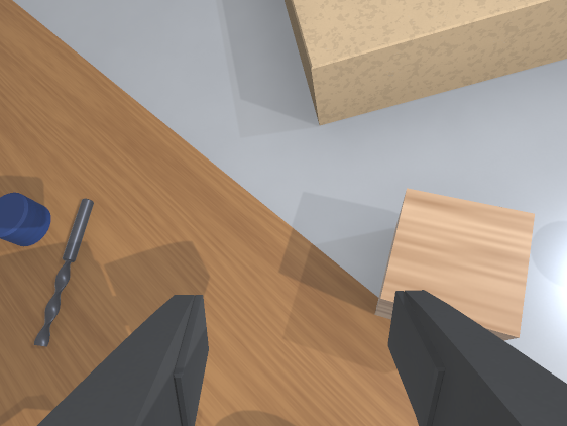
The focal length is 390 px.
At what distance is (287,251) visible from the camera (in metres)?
0.201

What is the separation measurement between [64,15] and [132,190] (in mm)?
184

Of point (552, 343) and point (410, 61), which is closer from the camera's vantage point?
point (552, 343)

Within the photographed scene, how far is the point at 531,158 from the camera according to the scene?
0.199 metres

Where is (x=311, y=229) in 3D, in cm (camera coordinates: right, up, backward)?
(1.5, -0.9, -20.5)

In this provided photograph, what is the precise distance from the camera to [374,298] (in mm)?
185

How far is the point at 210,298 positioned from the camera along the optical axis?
0.653 feet

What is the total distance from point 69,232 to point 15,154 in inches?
3.18

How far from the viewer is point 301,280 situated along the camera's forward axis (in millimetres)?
195

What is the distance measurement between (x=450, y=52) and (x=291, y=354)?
166 millimetres

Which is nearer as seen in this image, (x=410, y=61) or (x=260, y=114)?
(x=410, y=61)

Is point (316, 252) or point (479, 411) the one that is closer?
point (479, 411)

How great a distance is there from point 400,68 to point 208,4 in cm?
16.4

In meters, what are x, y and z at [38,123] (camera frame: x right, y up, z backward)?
(-0.171, 0.062, -0.267)

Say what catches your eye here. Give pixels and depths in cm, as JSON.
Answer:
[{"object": "cylinder", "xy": [17, 219], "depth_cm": 21.3}, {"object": "cube", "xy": [461, 258], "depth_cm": 14.1}]

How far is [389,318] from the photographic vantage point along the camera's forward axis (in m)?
0.179

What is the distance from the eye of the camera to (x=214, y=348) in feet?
0.620

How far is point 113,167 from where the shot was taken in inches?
9.51
